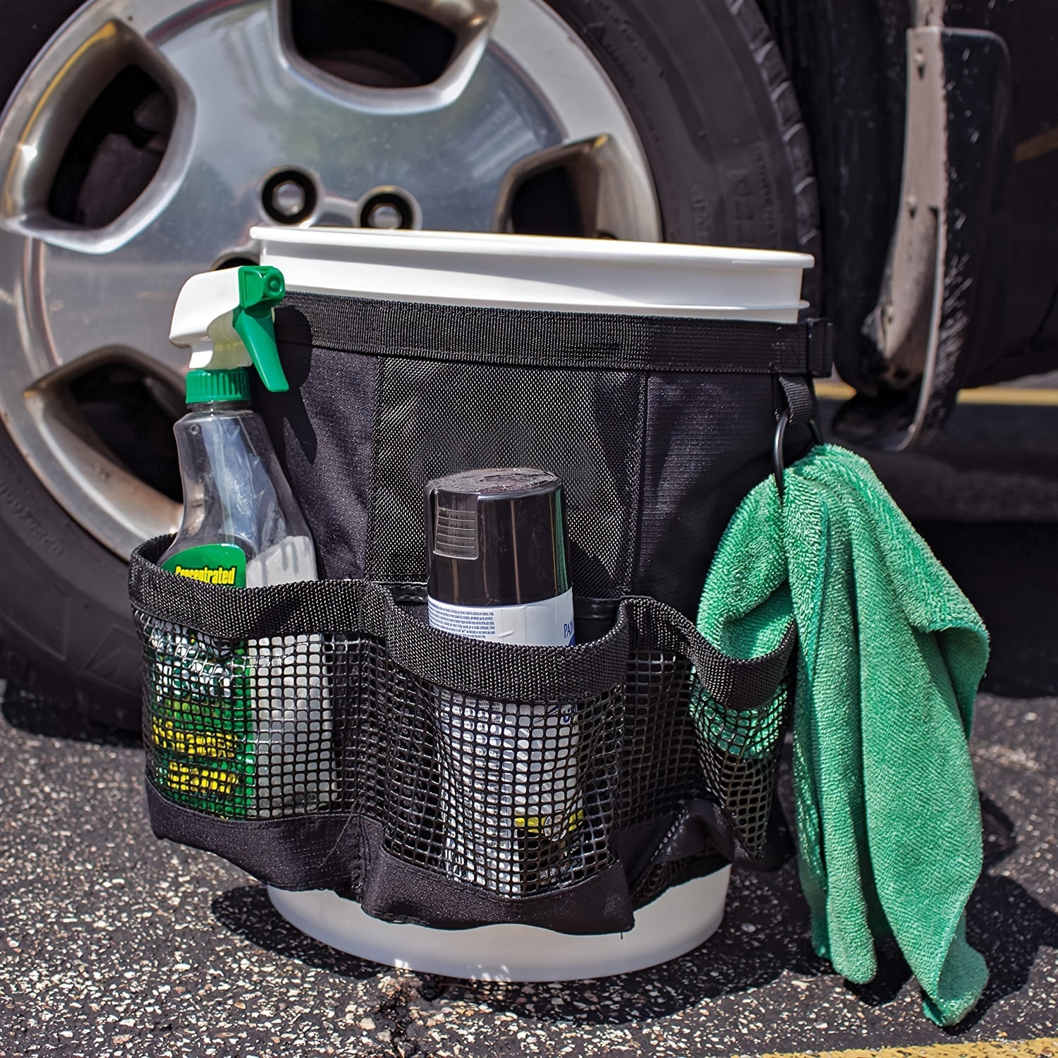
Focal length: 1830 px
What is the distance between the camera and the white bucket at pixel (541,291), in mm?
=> About 898 mm.
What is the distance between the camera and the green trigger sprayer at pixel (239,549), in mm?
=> About 955 mm.
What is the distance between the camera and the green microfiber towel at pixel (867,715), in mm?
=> About 930 mm.
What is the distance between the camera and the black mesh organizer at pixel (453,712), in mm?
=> About 880 mm.
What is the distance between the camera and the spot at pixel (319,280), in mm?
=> About 929 mm.
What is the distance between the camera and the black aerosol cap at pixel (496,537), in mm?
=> About 866 mm.
